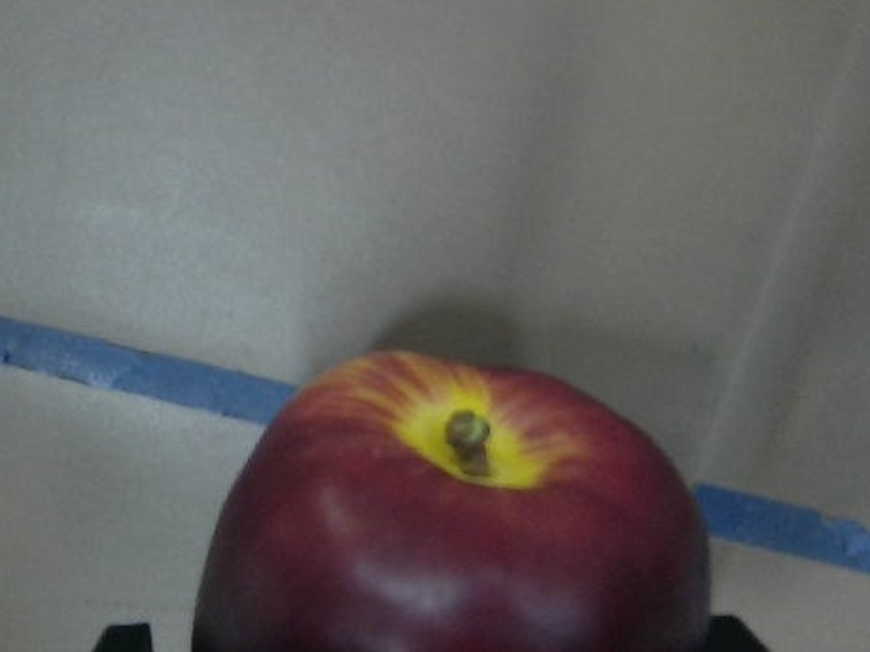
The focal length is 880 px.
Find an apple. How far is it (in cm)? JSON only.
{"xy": [452, 583], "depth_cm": 11.3}
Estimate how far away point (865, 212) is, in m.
0.14
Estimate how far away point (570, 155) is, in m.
0.15
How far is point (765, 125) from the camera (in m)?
0.14
